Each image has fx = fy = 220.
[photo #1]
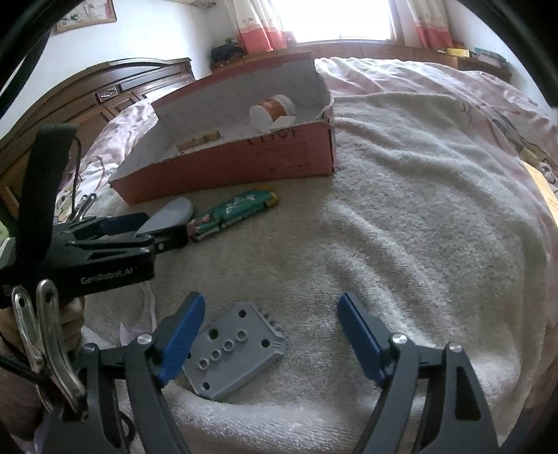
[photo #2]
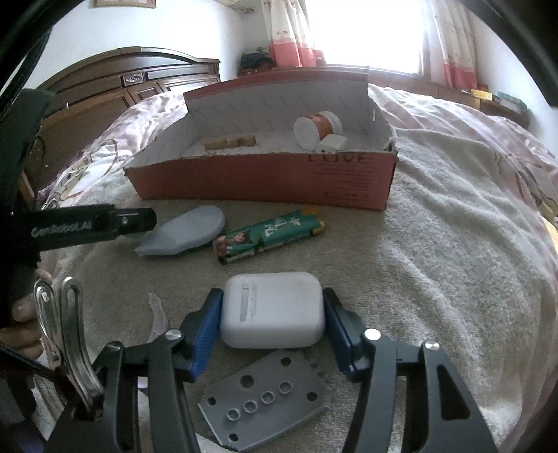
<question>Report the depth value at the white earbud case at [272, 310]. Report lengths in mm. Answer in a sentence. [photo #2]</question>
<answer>The range from the camera to the white earbud case at [272, 310] is 99 mm.</answer>
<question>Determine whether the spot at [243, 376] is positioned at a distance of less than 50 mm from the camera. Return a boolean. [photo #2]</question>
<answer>False</answer>
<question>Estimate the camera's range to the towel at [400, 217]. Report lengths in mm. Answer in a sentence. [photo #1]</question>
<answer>The towel at [400, 217] has a depth from the camera of 132 mm.</answer>
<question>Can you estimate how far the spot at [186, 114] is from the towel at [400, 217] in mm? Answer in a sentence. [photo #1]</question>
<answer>A straight line from the towel at [400, 217] to the spot at [186, 114] would be 343 mm long.</answer>
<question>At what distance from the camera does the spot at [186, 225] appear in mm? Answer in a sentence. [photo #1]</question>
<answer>Seen from the camera, the spot at [186, 225] lies at a depth of 174 mm.</answer>
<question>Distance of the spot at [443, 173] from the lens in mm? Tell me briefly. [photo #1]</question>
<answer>The scene depth at the spot at [443, 173] is 133 mm.</answer>
